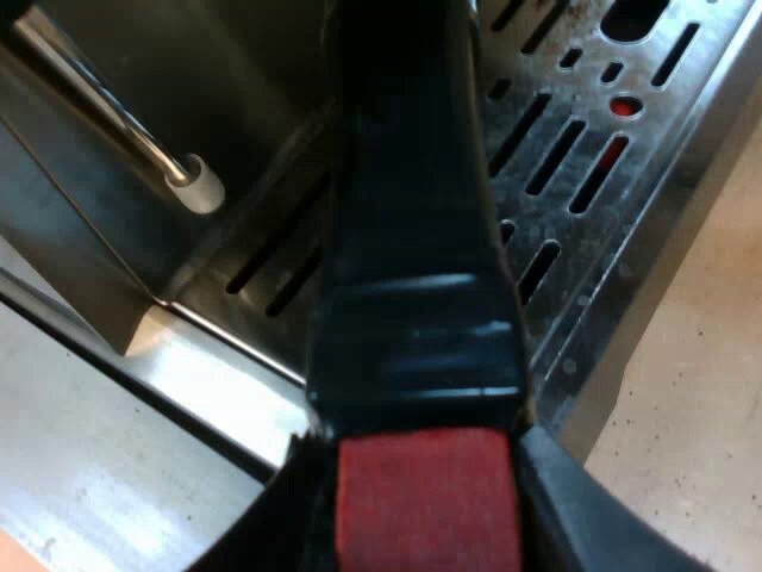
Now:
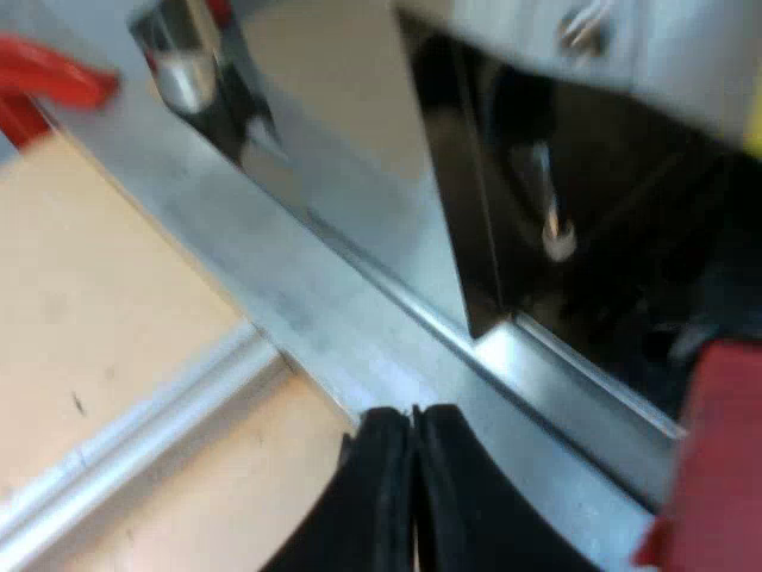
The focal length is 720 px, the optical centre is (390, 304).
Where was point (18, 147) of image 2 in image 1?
out of view
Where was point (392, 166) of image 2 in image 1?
out of view
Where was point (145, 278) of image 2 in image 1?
out of view
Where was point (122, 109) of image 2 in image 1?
out of view
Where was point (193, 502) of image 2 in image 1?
out of view
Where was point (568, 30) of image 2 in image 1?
out of view
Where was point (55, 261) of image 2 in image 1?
out of view
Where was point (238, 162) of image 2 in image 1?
out of view
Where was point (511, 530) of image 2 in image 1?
on the gripper
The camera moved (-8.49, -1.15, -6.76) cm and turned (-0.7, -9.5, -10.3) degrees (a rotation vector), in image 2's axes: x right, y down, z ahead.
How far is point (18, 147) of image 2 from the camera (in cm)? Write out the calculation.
Same point in image 1: out of view, so can't triangulate
Depth by eye ≈ 48.9 cm
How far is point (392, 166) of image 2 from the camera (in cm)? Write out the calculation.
Same point in image 1: out of view, so can't triangulate
Depth by eye ≈ 25.9 cm
